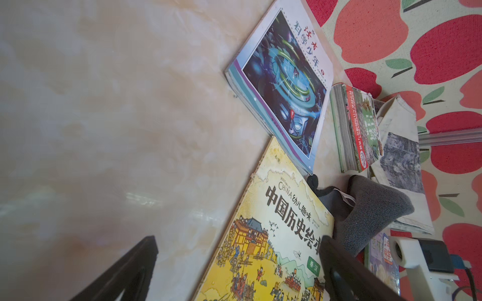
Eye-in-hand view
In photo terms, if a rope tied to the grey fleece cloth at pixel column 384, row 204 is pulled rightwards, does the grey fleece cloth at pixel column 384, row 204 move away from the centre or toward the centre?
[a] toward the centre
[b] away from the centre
b
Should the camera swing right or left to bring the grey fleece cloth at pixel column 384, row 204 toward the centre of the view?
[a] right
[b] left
a
